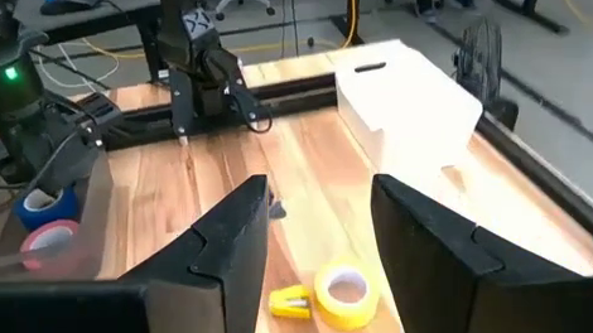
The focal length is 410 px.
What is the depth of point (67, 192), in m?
0.469
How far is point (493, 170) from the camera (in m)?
0.526
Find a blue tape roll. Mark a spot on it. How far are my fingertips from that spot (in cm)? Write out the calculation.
Where the fingertips would meet: pixel (326, 188), depth ≈ 10.9 cm
Blue tape roll: pixel (39, 208), depth ≈ 46.4 cm
Ahead = object depth - fingertip depth = 46.4 - 10.9 = 35.5 cm
Right of the fingertips ≈ -29.3 cm
Down from the fingertips ≈ 8.4 cm
Total distance = √(ahead² + right² + down²) = √(35.5² + (-29.3)² + 8.4²) = 46.8 cm
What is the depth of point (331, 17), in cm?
301.6
